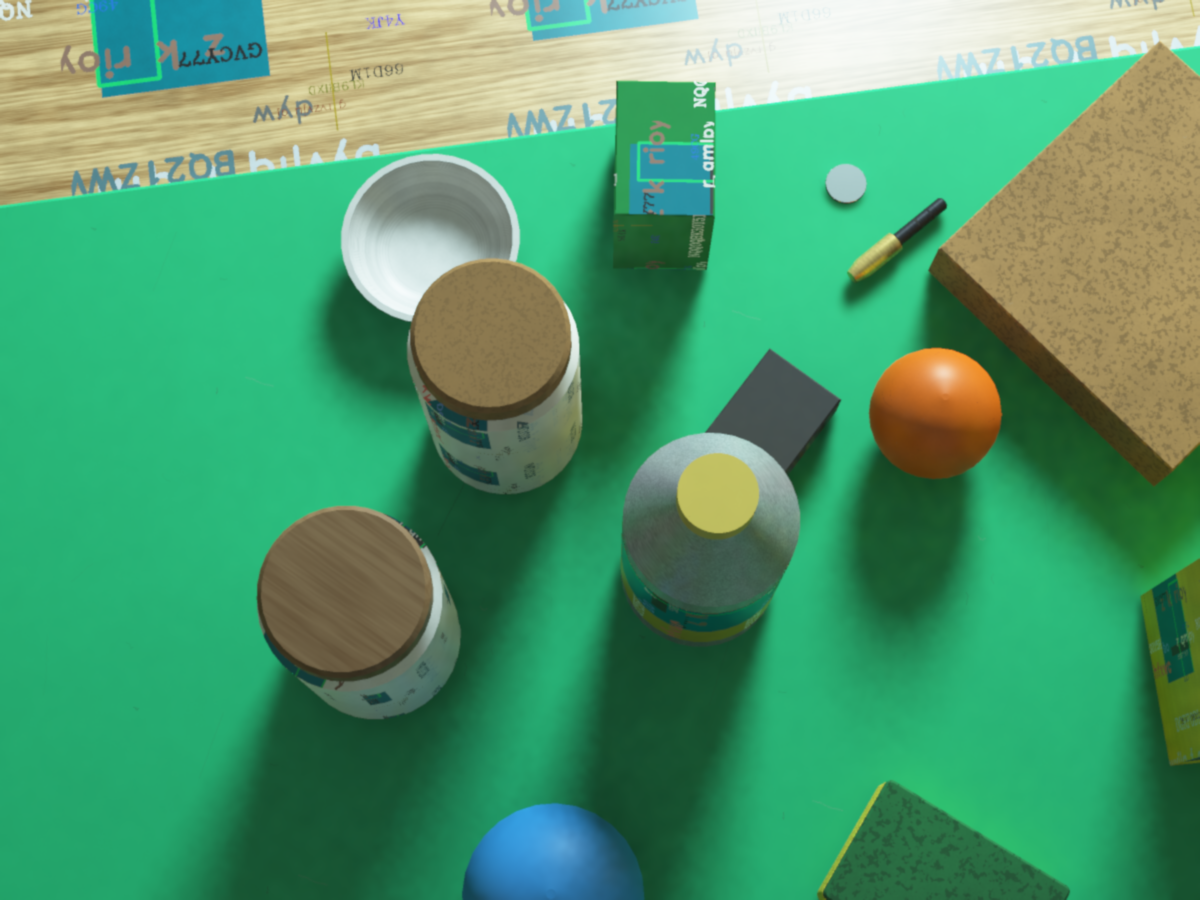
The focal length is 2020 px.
Is the sponge at pixel (928, 858) in excess of 0.5 m from the lens?
Yes.
Work out how far the ball at pixel (935, 413) is from the camera's viewpoint. Measure in m. Round it.
0.85
camera to the bowl at pixel (423, 228) distance pls
Measure in m. Round it.
0.93
Quick one: depth of the bottle at pixel (706, 538) in m? Round it.
0.75
Please identify which of the surface at (350, 203) and the surface at (491, 288) is nearest the camera.
surface at (491, 288)
Does the camera see the surface at (449, 547) from a shorter distance than the surface at (704, 534)?
No.
Checking: how far is the bottle at pixel (706, 538) from the sponge at pixel (928, 858) in m? Round it.
0.19
How far away from the viewer does the surface at (396, 702) sit in m? Round it.
0.83
